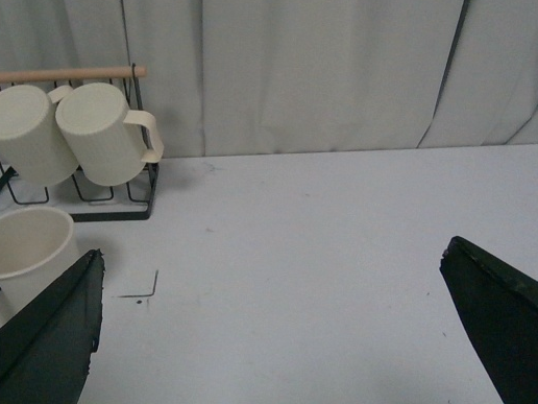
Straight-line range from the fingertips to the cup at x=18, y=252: 38.1 centimetres.
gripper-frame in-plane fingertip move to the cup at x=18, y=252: Left 21.2 centimetres and down 21.6 centimetres.
